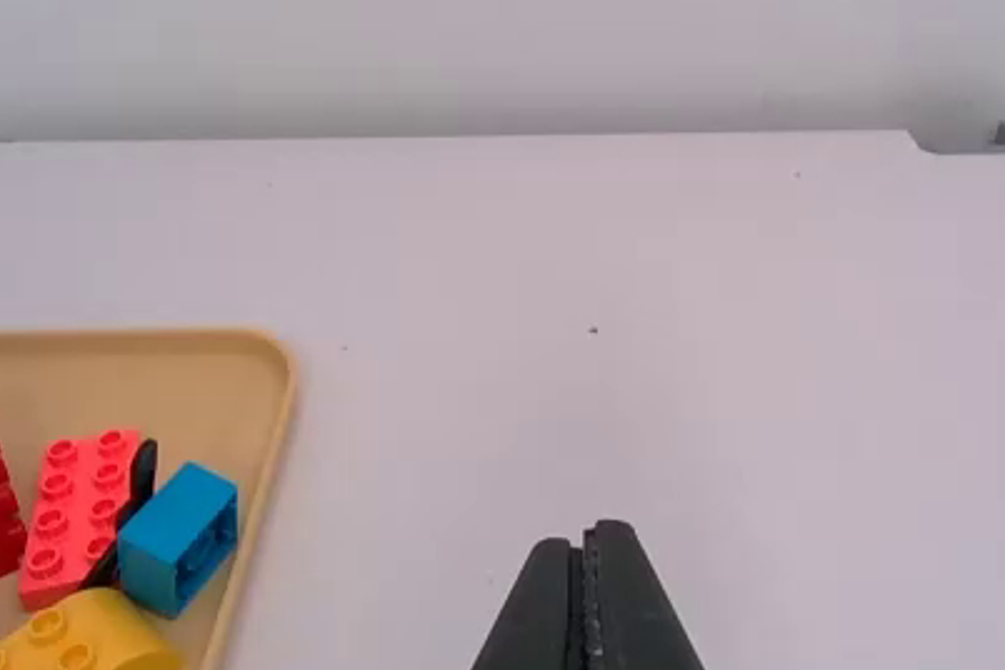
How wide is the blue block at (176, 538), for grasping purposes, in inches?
1.7 inches
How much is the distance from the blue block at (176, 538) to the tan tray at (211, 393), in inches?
3.8 inches
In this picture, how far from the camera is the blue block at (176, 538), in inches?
11.1 inches
